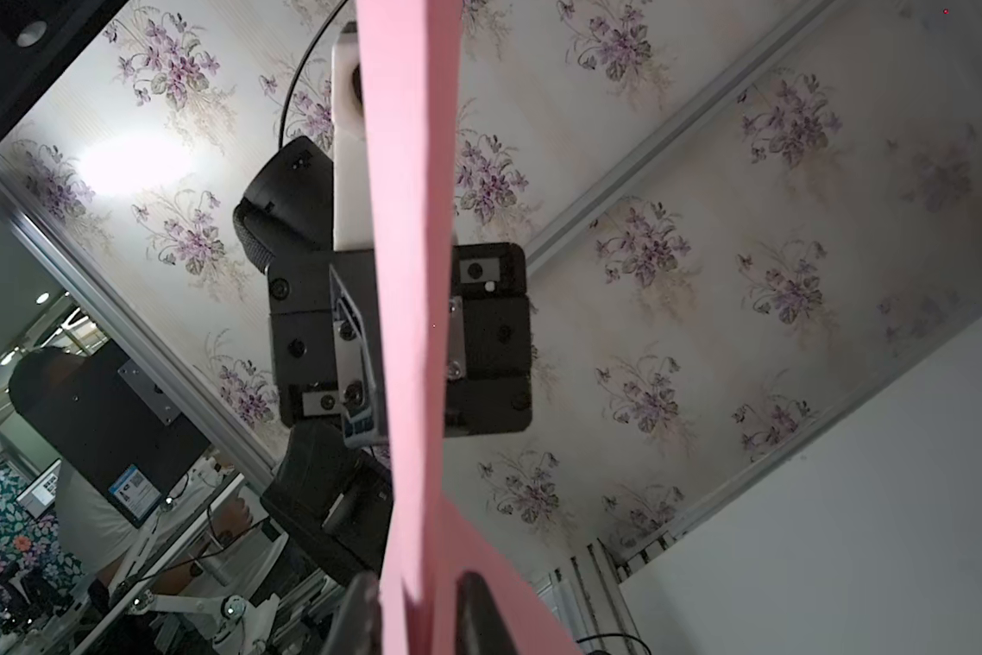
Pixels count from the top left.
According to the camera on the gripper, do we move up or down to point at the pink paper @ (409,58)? up
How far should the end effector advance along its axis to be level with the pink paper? 0.007 metres
